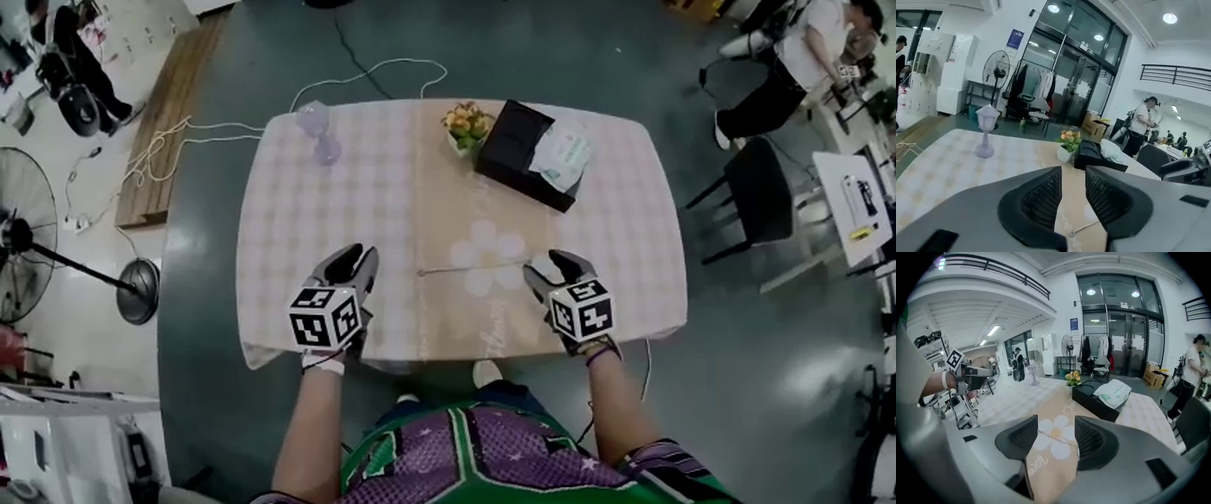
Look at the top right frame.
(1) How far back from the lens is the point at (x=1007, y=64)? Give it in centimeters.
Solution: 240.4cm
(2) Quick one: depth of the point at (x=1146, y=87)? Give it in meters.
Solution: 3.658m
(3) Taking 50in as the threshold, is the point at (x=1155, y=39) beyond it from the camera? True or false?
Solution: true
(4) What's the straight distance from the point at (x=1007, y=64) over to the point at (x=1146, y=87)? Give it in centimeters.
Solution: 541.9cm
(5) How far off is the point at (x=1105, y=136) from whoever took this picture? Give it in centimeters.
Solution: 428.9cm
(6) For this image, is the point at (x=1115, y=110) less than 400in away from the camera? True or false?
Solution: true
